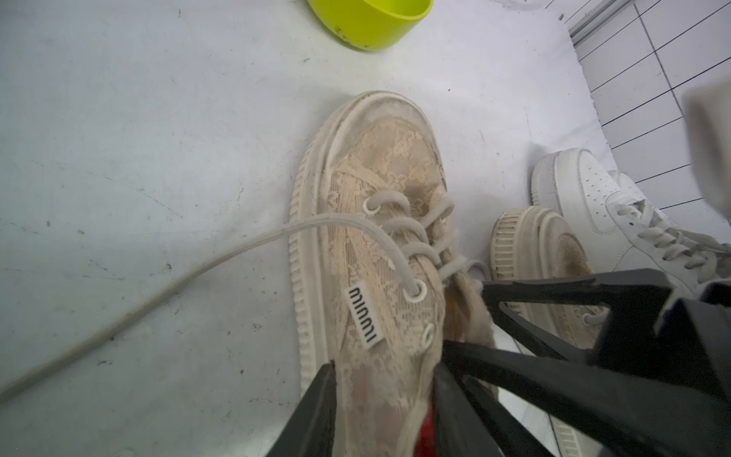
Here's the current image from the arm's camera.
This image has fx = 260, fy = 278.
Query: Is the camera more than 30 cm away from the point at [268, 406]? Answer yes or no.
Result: No.
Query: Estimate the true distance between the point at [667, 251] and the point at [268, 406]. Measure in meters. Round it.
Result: 0.33 m.
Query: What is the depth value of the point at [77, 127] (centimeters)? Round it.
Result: 12 cm.
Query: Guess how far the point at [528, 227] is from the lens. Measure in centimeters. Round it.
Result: 21 cm.
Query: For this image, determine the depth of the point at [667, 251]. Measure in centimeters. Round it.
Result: 23 cm.
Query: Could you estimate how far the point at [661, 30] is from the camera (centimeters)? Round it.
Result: 49 cm.
